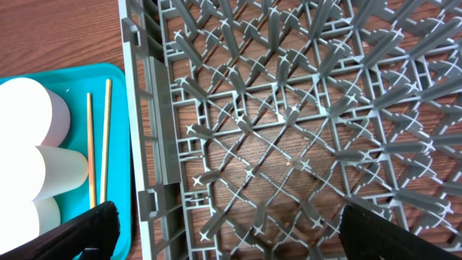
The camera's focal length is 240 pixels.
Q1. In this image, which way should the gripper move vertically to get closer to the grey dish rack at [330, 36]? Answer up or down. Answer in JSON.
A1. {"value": "up"}

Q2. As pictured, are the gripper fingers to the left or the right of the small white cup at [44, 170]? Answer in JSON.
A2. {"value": "right"}

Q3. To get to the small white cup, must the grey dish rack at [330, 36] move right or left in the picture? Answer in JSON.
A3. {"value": "left"}

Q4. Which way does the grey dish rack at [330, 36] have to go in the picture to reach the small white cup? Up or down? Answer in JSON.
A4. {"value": "down"}

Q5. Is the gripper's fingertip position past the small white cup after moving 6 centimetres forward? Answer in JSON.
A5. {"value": false}

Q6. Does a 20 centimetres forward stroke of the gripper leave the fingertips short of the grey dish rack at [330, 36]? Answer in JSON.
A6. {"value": true}

